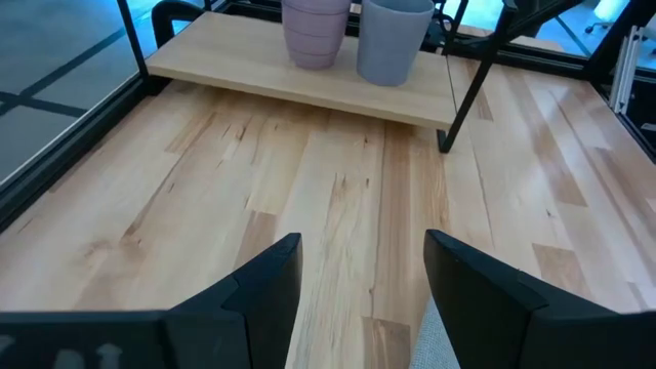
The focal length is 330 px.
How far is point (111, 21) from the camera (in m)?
2.253
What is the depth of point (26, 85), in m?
1.687
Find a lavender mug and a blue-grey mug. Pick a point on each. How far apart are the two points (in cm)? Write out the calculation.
Lavender mug: at (315, 25), depth ≈ 39.7 cm
Blue-grey mug: at (395, 38), depth ≈ 39.2 cm
Gap across the image ≈ 9.7 cm
Depth gap = 39.7 - 39.2 = 0.5 cm
Straight-line distance = sqrt(gap across the image^2 + depth gap^2) = sqrt(9.7^2 + 0.5^2) = 9.7 cm
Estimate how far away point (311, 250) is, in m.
0.312
